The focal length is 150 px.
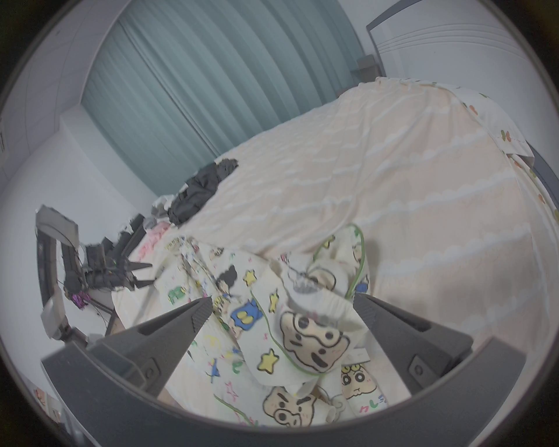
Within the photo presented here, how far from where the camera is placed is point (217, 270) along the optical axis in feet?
0.836

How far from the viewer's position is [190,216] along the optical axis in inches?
22.29

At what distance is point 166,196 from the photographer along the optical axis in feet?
2.192

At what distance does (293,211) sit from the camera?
27.3 cm

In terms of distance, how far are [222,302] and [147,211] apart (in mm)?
2810

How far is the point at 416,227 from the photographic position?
0.463 ft

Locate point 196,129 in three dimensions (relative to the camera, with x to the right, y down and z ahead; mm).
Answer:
(-901, -1028, 1356)

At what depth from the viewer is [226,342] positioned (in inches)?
5.83

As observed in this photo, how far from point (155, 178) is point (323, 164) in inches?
102.96

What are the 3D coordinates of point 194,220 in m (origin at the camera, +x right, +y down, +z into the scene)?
(-0.325, -0.013, 0.528)

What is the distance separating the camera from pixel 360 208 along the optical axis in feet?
0.656

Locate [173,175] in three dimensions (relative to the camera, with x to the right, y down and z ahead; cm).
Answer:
(-151.8, -69.2, 182.9)

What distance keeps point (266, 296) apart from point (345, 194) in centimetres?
19.6

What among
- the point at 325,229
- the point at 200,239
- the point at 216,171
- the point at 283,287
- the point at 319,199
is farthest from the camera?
the point at 216,171

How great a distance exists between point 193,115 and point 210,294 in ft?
5.921

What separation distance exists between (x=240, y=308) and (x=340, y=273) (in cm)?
12.0

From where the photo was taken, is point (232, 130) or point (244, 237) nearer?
point (244, 237)

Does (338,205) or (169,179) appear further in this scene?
(169,179)

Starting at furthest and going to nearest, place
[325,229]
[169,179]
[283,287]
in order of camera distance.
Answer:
[169,179] > [325,229] > [283,287]

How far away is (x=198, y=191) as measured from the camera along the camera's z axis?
1.948 feet

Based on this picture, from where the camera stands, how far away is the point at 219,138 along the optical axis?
144.2cm

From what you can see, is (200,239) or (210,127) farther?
(210,127)

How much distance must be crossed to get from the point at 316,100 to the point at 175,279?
156.6 centimetres
